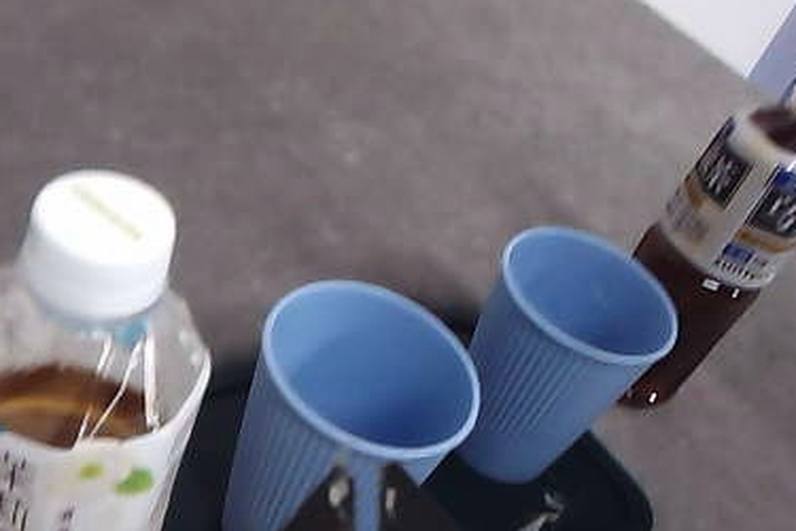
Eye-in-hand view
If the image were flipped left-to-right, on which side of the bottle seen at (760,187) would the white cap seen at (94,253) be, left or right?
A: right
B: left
A
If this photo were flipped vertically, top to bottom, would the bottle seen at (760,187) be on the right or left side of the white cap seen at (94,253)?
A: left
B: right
B
